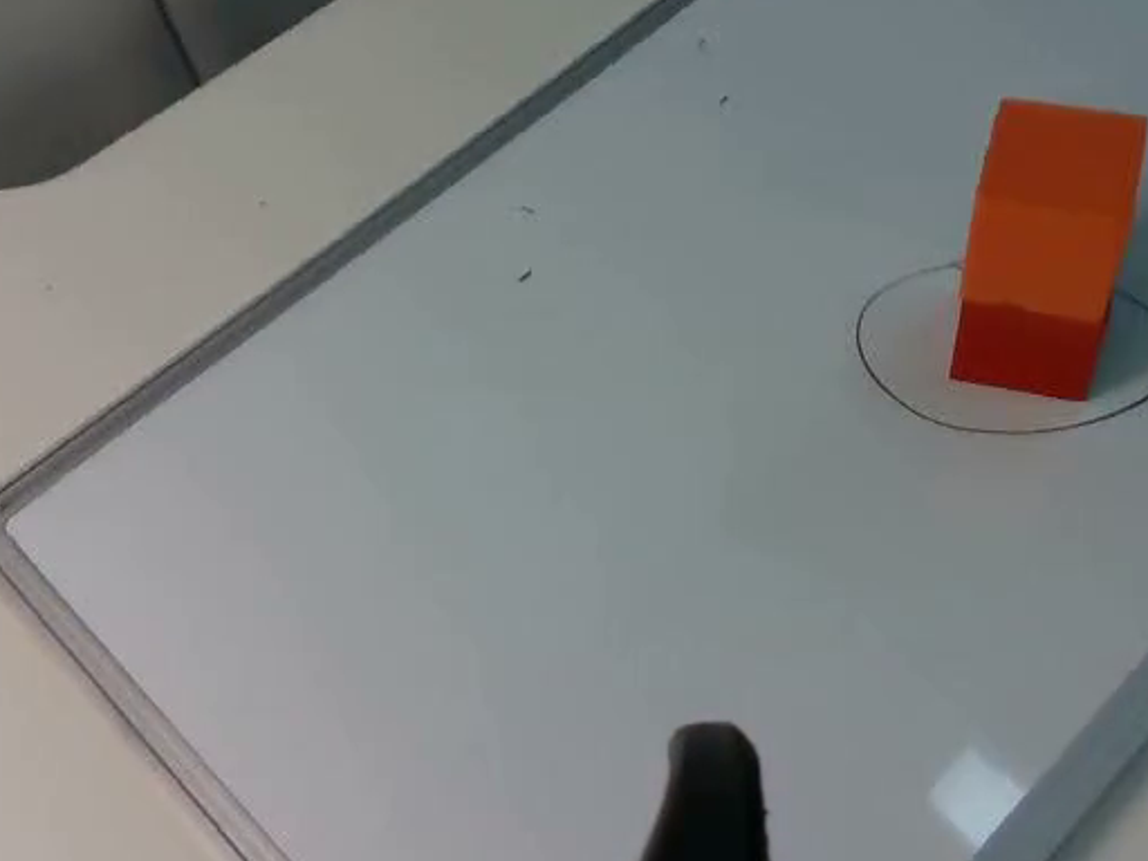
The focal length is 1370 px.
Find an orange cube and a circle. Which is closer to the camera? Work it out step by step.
Orange cube: at (1057, 187), depth ≈ 45.3 cm
Circle: at (904, 335), depth ≈ 55.3 cm
Compare the depths: 45.3 < 55.3
Closer: orange cube
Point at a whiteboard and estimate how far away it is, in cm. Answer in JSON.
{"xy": [559, 485], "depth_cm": 53.3}
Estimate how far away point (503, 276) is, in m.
0.606
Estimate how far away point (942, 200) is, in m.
0.595
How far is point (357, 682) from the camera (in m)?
0.495
